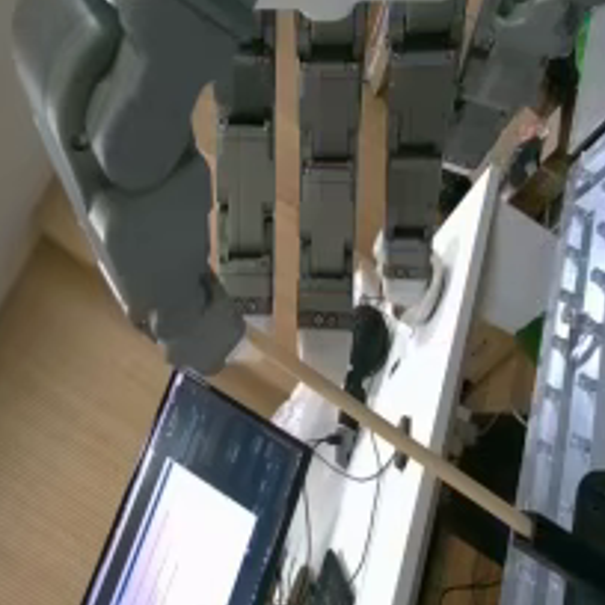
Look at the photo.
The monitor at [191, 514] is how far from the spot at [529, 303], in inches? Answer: Roughly 26.9 in
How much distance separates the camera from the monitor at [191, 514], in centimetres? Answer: Roughly 81.4 cm
